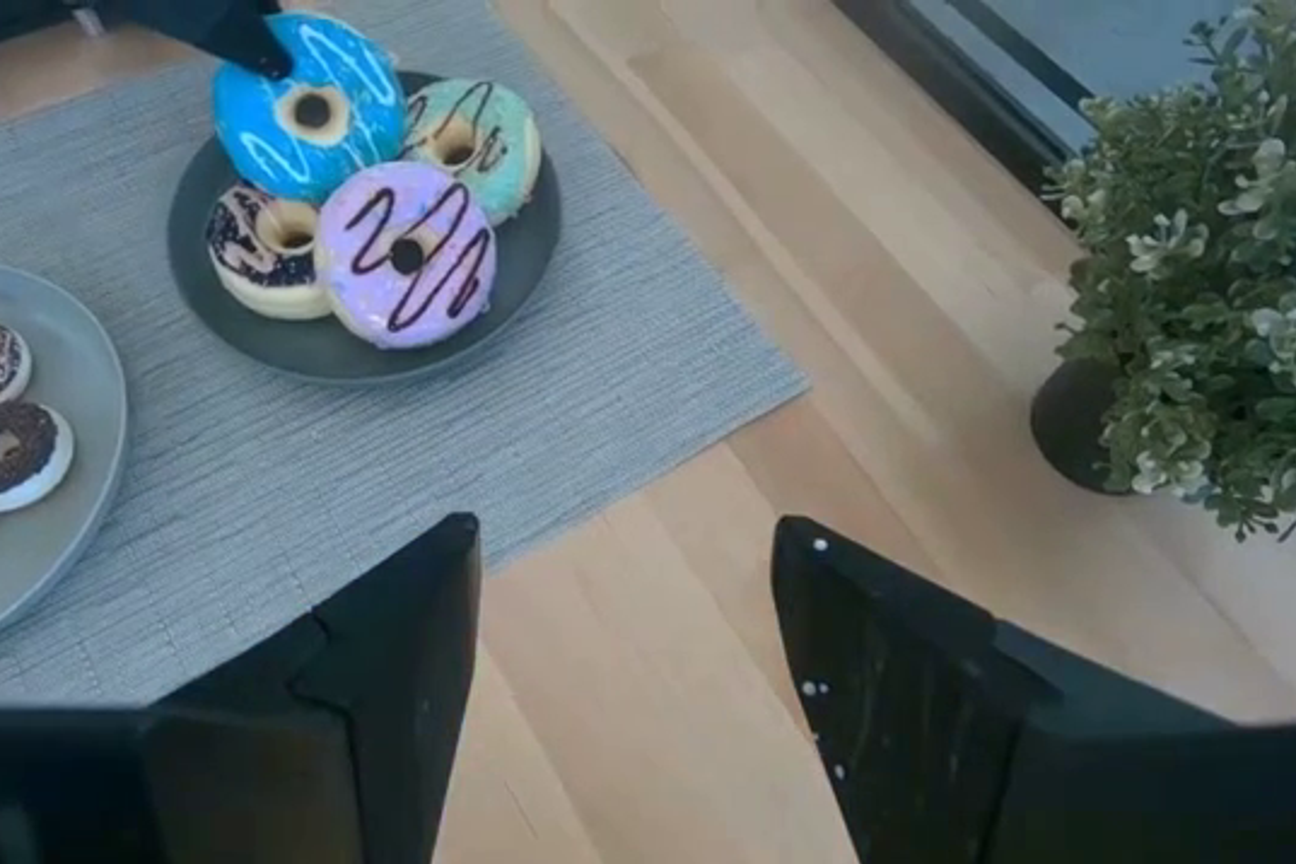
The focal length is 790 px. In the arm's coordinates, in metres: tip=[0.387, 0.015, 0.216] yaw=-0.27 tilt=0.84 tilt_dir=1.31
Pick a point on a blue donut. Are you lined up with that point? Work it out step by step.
Blue donut: at (312, 124)
Spot straight below the gripper: (595, 737)
Offset right in the picture ~ -0.126 m
Offset up in the picture ~ 0.254 m
Picture right, in the arm's axes = (cos(yaw), sin(yaw)) = (cos(-0.27), sin(-0.27)) = (0.964, -0.267)
Picture up, in the arm's axes = (-sin(yaw), cos(yaw)) = (0.267, 0.964)
Move = offset right * picture right + offset up * picture up = -0.126 * (0.964, -0.267) + 0.254 * (0.267, 0.964) = (-0.054, 0.278) m
Target = tip + move = (0.387, 0.015) + (-0.054, 0.278) = (0.333, 0.293) m
Length of the move = sqrt((-0.054)**2 + 0.278**2) = 0.283 m
Lined up (within 0.02 m)? 0.283 >= 0.02, so no
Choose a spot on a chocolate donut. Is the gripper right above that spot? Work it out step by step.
Chocolate donut: at (8, 454)
Spot straight below the gripper: (595, 737)
Offset right in the picture ~ -0.249 m
Offset up in the picture ~ 0.109 m
Picture right, in the arm's axes = (cos(yaw), sin(yaw)) = (cos(-0.27), sin(-0.27)) = (0.964, -0.267)
Picture up, in the arm's axes = (-sin(yaw), cos(yaw)) = (0.267, 0.964)
Move = offset right * picture right + offset up * picture up = -0.249 * (0.964, -0.267) + 0.109 * (0.267, 0.964) = (-0.211, 0.172) m
Target = tip + move = (0.387, 0.015) + (-0.211, 0.172) = (0.176, 0.187) m
Length of the move = sqrt((-0.211)**2 + 0.172**2) = 0.272 m
Lined up (within 0.02 m)? 0.272 >= 0.02, so no
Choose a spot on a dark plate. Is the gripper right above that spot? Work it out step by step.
Dark plate: at (307, 348)
Spot straight below the gripper: (595, 737)
Offset right in the picture ~ -0.133 m
Offset up in the picture ~ 0.169 m
Picture right, in the arm's axes = (cos(yaw), sin(yaw)) = (cos(-0.27), sin(-0.27)) = (0.964, -0.267)
Picture up, in the arm's axes = (-sin(yaw), cos(yaw)) = (0.267, 0.964)
Move = offset right * picture right + offset up * picture up = -0.133 * (0.964, -0.267) + 0.169 * (0.267, 0.964) = (-0.083, 0.198) m
Target = tip + move = (0.387, 0.015) + (-0.083, 0.198) = (0.304, 0.213) m
Length of the move = sqrt((-0.083)**2 + 0.198**2) = 0.215 m
Lined up (within 0.02 m)? 0.215 >= 0.02, so no
